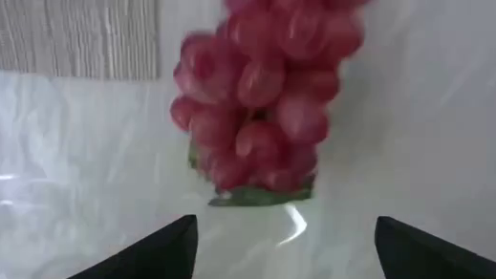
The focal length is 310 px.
Q1. How far is it, along the gripper's heading, from the fingertips to the purple-red grapes at pixel (262,96)? Tell me briefly.
A1. Close to 8 mm.

Q2. vertical distance from gripper axis to the purple-red grapes at pixel (262,96) (tool frame)? Tell me briefly.
A2. 45 mm up in the wrist view.

Q3. How far should you strafe to line up with the purple-red grapes at pixel (262,96)? Tell me briefly.
A3. I'd say 9 mm to the left.

